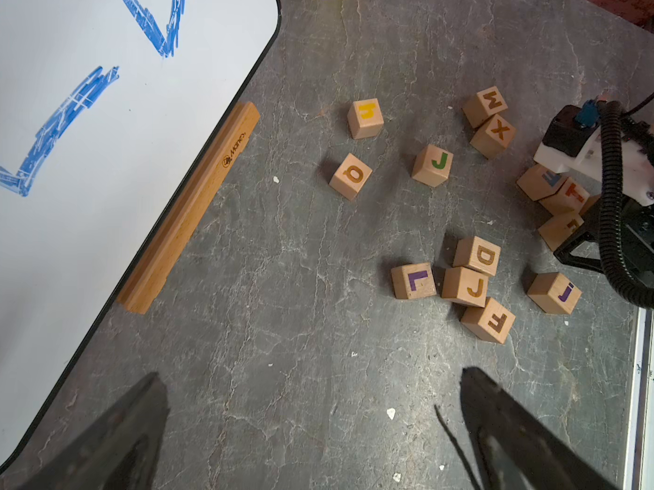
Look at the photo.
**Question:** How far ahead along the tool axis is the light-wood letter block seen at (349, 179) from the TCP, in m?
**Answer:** Approx. 0.234 m.

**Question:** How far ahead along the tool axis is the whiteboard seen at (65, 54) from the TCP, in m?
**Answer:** Approx. 0.128 m.

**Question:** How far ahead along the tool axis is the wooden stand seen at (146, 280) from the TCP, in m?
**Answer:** Approx. 0.130 m.

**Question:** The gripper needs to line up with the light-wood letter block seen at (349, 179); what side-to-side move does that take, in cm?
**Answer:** Estimate: 3.7 cm to the right.

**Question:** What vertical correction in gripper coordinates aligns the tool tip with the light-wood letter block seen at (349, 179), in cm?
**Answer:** It's 3.2 cm down.

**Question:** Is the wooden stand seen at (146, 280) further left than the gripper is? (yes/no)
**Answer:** Yes.

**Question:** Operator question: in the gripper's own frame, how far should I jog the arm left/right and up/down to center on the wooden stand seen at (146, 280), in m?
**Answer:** Shift 0.128 m to the left and 0.069 m down.

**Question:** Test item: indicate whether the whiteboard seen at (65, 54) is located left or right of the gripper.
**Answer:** Easy: left.

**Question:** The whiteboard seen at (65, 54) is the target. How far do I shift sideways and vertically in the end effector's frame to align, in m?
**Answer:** To line the gripper up with the whiteboard seen at (65, 54) in its own frame, it should move 0.136 m to the left and 0.080 m up.

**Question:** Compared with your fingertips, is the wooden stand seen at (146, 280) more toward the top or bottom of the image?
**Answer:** The wooden stand seen at (146, 280) is closer to the top edge than the fingertips.

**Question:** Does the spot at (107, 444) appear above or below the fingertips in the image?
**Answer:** In the image, the spot at (107, 444) is below the fingertips.

